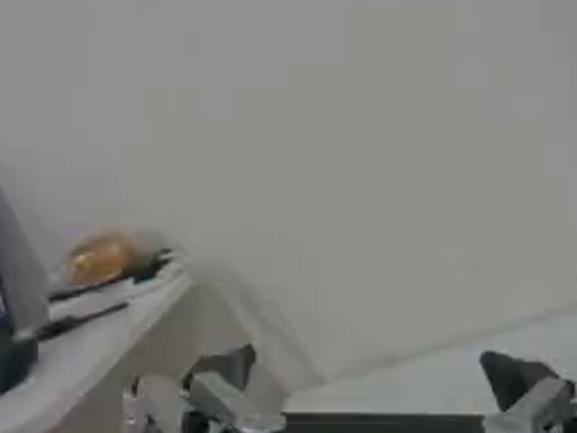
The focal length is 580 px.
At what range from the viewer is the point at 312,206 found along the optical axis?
2.414ft

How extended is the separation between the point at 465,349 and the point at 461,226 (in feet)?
0.508

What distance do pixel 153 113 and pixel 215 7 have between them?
0.155 meters

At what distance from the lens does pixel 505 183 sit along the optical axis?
26.22 inches

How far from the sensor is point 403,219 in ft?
2.328

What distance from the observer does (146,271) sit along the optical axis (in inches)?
29.36

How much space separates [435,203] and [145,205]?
1.251ft

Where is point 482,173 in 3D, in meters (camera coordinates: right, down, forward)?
(0.232, -0.051, 0.670)

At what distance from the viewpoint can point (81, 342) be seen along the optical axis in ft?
2.114

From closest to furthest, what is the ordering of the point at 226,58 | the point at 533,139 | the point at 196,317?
the point at 533,139
the point at 226,58
the point at 196,317

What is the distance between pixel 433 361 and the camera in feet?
2.325

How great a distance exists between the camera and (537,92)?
630mm

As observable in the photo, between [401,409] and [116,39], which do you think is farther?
[116,39]

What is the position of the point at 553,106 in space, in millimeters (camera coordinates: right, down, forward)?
(300, -124, 630)

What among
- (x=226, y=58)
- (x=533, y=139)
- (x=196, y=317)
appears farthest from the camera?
(x=196, y=317)

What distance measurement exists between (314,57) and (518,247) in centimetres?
33.5

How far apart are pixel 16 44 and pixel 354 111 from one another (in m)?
0.451

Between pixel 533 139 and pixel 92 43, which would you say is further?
pixel 92 43

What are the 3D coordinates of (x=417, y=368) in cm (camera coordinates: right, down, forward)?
(16.3, 19.0, 71.3)

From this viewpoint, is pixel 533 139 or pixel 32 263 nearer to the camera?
pixel 533 139

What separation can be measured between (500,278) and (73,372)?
1.597 feet

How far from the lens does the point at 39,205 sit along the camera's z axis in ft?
2.730

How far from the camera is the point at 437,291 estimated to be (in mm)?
722
